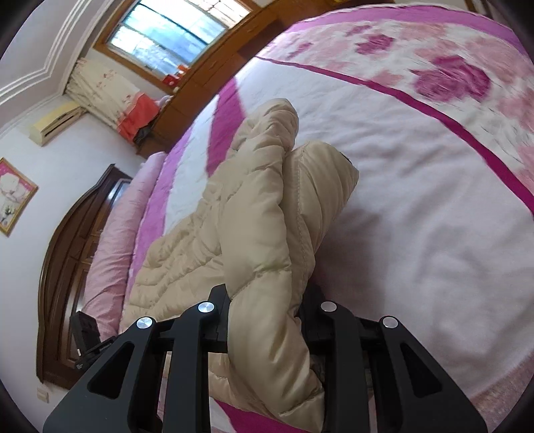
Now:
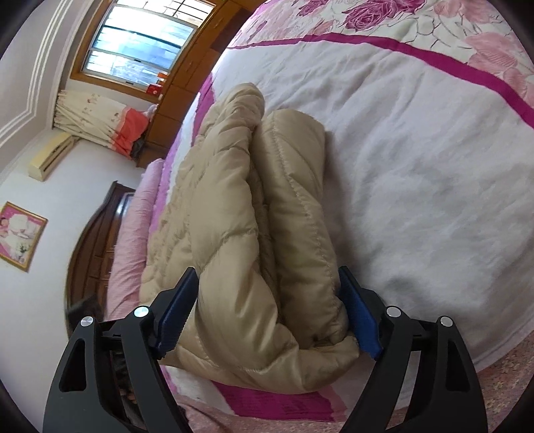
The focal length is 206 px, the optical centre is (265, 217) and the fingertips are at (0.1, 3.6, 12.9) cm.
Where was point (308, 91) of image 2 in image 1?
[372, 146]
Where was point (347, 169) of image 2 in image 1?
[408, 240]
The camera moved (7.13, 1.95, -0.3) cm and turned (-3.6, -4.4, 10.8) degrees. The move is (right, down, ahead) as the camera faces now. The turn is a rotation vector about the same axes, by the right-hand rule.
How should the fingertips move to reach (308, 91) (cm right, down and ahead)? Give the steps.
In image 1: (372, 146)
Lens distortion: too large to triangulate
Estimated depth ~ 18.6 cm
Right of the camera ~ 4.5 cm
Down from the camera ~ -13.5 cm
Offset = (right, down, depth) - fingertips = (4.5, -13.5, 18.6) - (0.1, 3.6, 12.9) = (4.4, -17.1, 5.7) cm
Is that point where the fingertips would close? no
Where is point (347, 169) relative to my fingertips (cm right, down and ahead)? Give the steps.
In image 1: (408, 240)
Lens distortion: too large to triangulate
Estimated depth ~ 12.6 cm
Right of the camera ~ 5.4 cm
Down from the camera ~ -3.2 cm
Offset = (right, down, depth) - fingertips = (5.4, -3.2, 12.6) - (0.1, 3.6, 12.9) = (5.3, -6.8, -0.3) cm
Is that point where the fingertips would close? no
